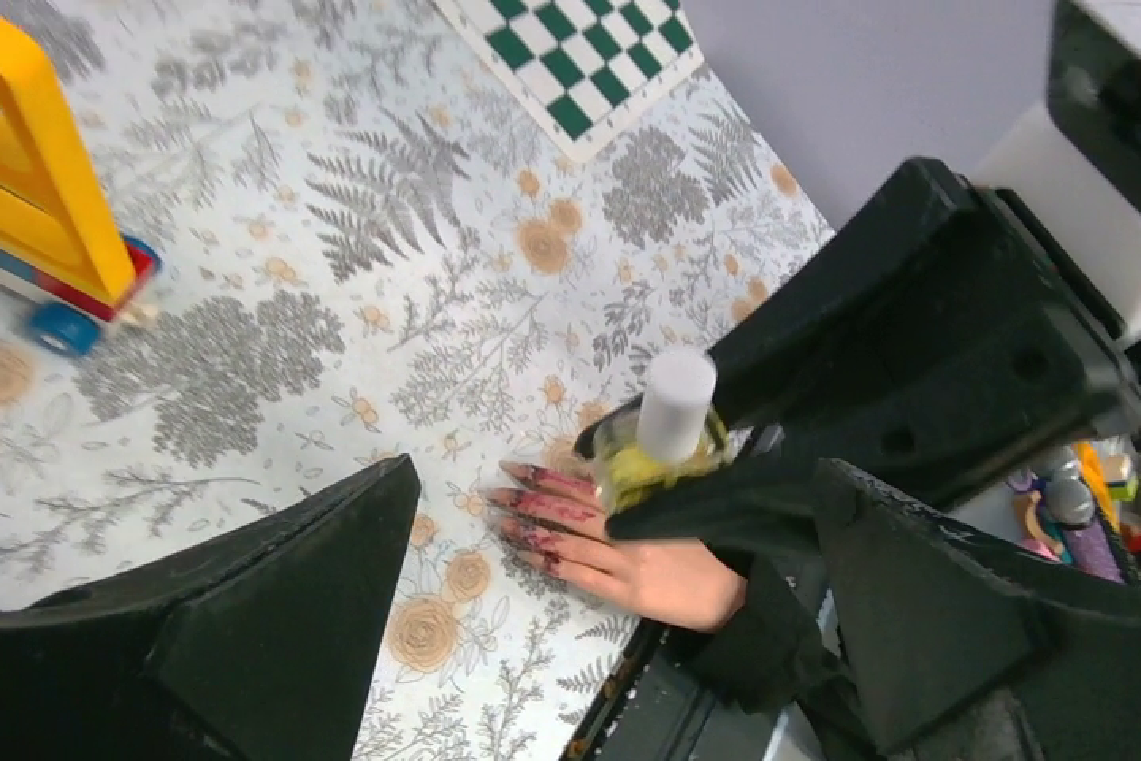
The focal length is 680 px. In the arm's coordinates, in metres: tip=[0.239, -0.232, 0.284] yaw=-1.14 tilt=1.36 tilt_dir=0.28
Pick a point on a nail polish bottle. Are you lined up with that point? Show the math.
Nail polish bottle: at (658, 444)
Going straight down, the gripper lands at: (309, 608)
Error right in the picture ≈ 0.019 m
Error up in the picture ≈ 0.013 m
Picture right, in the arm's axes = (cos(yaw), sin(yaw)) = (cos(-1.14), sin(-1.14)) = (0.418, -0.909)
Picture up, in the arm's axes = (-sin(yaw), cos(yaw)) = (0.909, 0.418)
Move = error right × picture right + error up × picture up = 0.019 × (0.418, -0.909) + 0.013 × (0.909, 0.418) = (0.020, -0.012) m
New position = tip + move = (0.239, -0.232) + (0.020, -0.012) = (0.259, -0.244) m
Length of the move = √(0.020² + (-0.012)²) = 0.023 m
Lined up (within 0.02 m)? 0.023 ≥ 0.02, so no
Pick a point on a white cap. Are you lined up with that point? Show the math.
White cap: at (677, 379)
Going straight down, the gripper lands at: (309, 608)
Error right in the picture ≈ 0.010 m
Error up in the picture ≈ 0.021 m
Picture right, in the arm's axes = (cos(yaw), sin(yaw)) = (cos(-1.14), sin(-1.14)) = (0.418, -0.909)
Picture up, in the arm's axes = (-sin(yaw), cos(yaw)) = (0.909, 0.418)
Move = error right × picture right + error up × picture up = 0.010 × (0.418, -0.909) + 0.021 × (0.909, 0.418) = (0.023, 0.000) m
New position = tip + move = (0.239, -0.232) + (0.023, 0.000) = (0.262, -0.232) m
Length of the move = √(0.023² + 0.000²) = 0.023 m
Lined up (within 0.02 m)? 0.023 ≥ 0.02, so no
